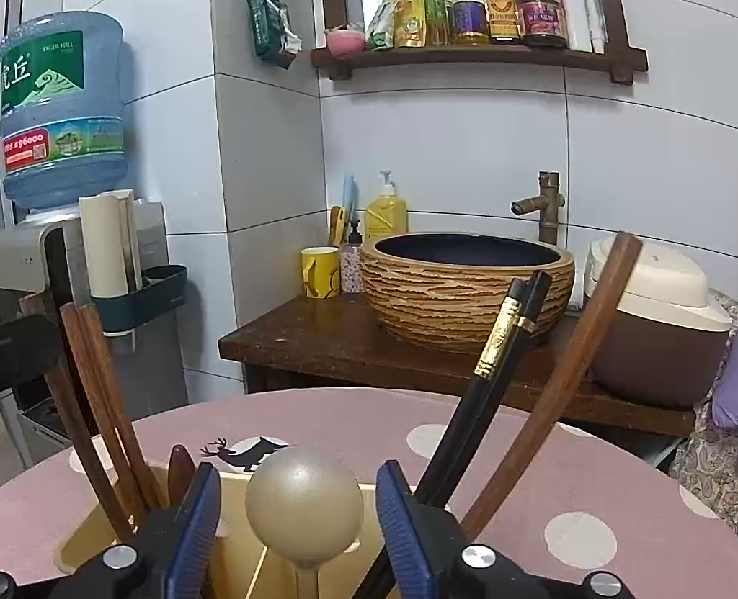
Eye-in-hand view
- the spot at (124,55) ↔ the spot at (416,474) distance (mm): 935
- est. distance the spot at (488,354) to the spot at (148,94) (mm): 855
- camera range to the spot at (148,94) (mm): 734
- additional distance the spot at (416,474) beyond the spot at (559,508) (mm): 56
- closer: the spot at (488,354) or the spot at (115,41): spot at (488,354)
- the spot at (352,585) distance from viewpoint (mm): 175
